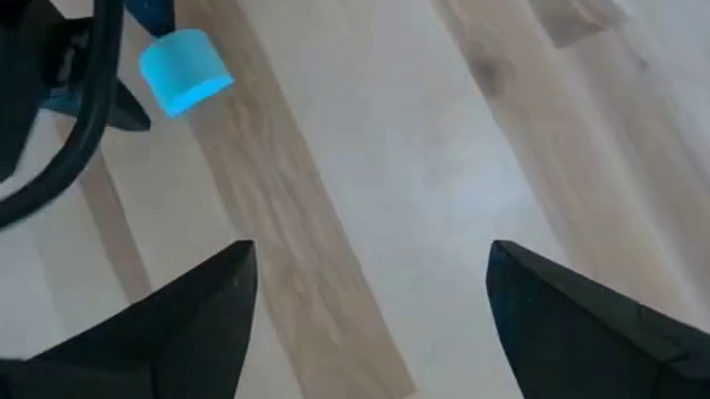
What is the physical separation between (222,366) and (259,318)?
14.0cm

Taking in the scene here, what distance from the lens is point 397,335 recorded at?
0.721 feet

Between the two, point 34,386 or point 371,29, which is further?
point 371,29

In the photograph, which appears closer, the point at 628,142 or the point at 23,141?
the point at 23,141

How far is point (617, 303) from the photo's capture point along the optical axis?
3.05 inches

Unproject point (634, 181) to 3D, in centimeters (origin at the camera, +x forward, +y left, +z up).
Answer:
(23.2, -12.7, 0.9)

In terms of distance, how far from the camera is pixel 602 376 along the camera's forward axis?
72 millimetres

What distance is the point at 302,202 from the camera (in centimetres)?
22.6

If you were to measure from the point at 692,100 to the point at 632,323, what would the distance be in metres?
0.214

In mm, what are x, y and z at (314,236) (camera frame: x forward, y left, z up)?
(224, 19, -16)

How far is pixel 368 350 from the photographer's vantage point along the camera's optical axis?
0.219 metres

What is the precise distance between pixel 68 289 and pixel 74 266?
1.0 centimetres

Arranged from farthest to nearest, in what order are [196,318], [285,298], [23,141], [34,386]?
1. [285,298]
2. [23,141]
3. [196,318]
4. [34,386]

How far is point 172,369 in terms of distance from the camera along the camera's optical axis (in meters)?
0.063

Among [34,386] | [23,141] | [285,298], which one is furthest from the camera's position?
[285,298]

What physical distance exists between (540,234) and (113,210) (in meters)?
0.195

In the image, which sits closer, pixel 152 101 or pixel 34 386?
pixel 34 386

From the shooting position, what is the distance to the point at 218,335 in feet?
0.259

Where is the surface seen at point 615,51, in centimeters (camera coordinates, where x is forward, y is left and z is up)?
(24.0, -12.4, 7.1)

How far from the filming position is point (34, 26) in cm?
12.7

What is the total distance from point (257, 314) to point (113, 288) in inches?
2.62

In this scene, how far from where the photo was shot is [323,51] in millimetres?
236

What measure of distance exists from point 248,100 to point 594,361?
19.3 centimetres
